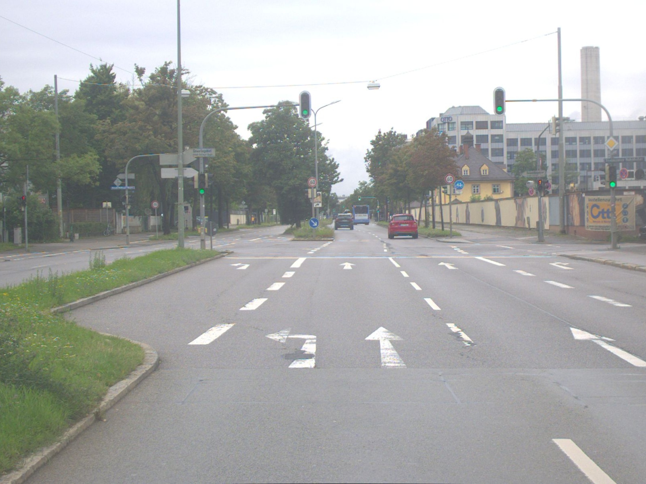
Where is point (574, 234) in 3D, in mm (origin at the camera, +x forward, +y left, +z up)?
(73957, -13471, 385)

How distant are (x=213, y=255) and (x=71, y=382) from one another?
111 ft

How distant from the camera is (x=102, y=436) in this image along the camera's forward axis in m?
9.57

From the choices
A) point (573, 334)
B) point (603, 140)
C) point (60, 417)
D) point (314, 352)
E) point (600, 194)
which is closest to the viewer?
point (60, 417)

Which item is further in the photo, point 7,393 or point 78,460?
point 7,393

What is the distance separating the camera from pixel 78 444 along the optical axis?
29.1ft

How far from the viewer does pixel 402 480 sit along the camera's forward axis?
804cm

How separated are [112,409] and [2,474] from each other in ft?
8.63

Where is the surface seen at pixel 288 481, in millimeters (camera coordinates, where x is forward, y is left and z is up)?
(8038, 197, -1382)

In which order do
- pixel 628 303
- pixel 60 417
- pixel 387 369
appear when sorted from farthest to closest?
pixel 628 303 → pixel 387 369 → pixel 60 417

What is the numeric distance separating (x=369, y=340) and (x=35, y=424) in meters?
8.48

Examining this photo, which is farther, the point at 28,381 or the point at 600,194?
the point at 600,194

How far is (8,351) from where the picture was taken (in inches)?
389

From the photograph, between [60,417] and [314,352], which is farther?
[314,352]

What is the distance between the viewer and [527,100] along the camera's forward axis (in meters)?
52.5

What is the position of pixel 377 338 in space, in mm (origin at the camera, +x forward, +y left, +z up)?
(17080, -672, -1184)

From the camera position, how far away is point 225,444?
9.27 m

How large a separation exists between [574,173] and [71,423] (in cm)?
6900

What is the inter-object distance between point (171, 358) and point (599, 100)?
40069 mm

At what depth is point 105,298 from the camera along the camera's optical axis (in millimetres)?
23984

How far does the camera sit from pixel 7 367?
32.1ft

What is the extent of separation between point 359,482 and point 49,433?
2.12 m

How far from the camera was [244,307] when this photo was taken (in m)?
23.0
